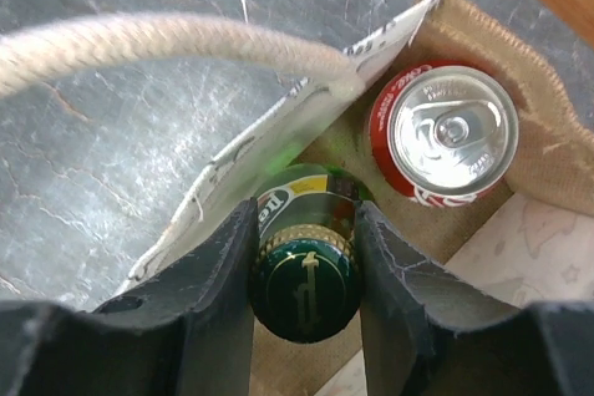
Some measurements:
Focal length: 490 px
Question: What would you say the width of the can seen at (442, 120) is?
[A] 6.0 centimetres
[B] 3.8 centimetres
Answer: [A] 6.0 centimetres

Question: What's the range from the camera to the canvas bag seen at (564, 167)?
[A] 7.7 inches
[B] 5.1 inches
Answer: [A] 7.7 inches

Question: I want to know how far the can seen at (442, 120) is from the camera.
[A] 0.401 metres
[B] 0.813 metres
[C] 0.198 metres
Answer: [C] 0.198 metres

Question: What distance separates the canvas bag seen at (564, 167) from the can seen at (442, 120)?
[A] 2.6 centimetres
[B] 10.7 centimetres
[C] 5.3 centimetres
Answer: [C] 5.3 centimetres

